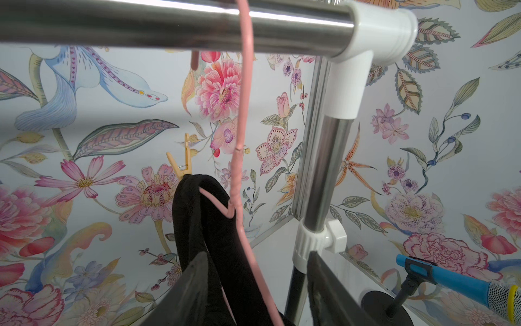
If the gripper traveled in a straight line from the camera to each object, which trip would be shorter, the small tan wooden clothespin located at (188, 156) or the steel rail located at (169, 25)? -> The steel rail.
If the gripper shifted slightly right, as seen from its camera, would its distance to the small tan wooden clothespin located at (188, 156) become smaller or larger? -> Larger.
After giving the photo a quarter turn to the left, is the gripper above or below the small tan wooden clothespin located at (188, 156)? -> Above.
